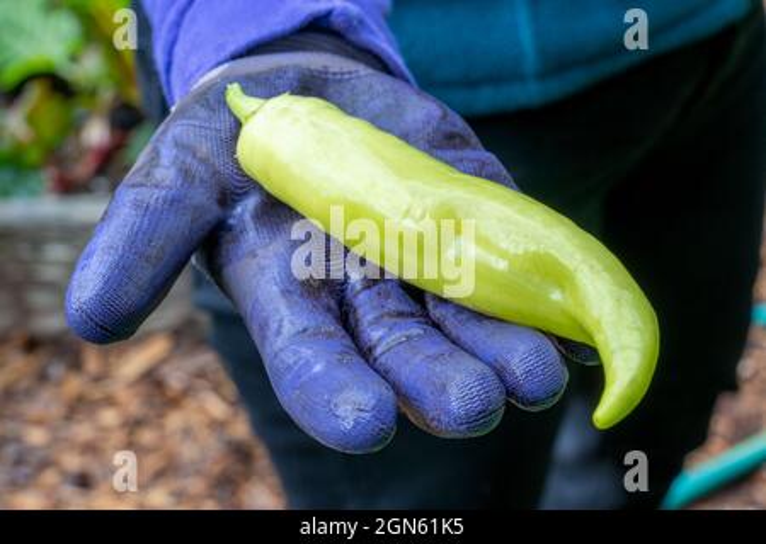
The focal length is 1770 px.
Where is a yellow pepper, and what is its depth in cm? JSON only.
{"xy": [503, 237], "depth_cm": 59.9}
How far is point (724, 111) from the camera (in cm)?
78.4
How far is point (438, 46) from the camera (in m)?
0.695
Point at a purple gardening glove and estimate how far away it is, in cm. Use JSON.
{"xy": [291, 315], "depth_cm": 57.8}
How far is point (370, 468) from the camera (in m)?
0.741
